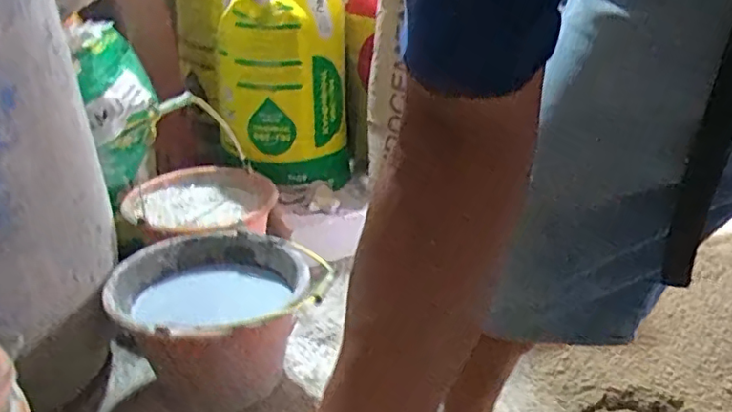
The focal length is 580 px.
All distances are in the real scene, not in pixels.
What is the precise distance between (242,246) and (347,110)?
0.496 meters

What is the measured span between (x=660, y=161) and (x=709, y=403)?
0.480 metres

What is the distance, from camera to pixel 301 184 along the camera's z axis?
1289 mm

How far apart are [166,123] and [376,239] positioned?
1.079 m

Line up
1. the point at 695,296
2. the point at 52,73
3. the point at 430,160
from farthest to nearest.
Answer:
the point at 695,296, the point at 52,73, the point at 430,160

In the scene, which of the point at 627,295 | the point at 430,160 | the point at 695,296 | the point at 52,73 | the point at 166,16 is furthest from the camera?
the point at 166,16

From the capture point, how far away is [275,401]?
0.917m

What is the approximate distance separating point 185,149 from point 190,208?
0.289 m

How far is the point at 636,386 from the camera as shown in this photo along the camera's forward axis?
82.0 cm

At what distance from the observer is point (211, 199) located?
3.811 ft

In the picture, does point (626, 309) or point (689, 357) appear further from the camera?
point (689, 357)

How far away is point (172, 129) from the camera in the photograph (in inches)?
52.21

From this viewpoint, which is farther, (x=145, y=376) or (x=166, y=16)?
(x=166, y=16)

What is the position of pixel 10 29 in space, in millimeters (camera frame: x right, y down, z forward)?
(-395, -195, 669)

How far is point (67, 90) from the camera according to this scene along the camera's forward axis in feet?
2.578

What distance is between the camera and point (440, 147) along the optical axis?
330mm

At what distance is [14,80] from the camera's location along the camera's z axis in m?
0.674

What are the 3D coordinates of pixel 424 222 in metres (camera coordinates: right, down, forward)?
(0.033, 0.010, 0.333)

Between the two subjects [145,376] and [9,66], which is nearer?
[9,66]

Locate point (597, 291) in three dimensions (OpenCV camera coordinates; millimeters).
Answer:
(222, 82, 550)

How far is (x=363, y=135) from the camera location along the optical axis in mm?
1431

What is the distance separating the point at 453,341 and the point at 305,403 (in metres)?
0.619

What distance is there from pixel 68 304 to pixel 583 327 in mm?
667
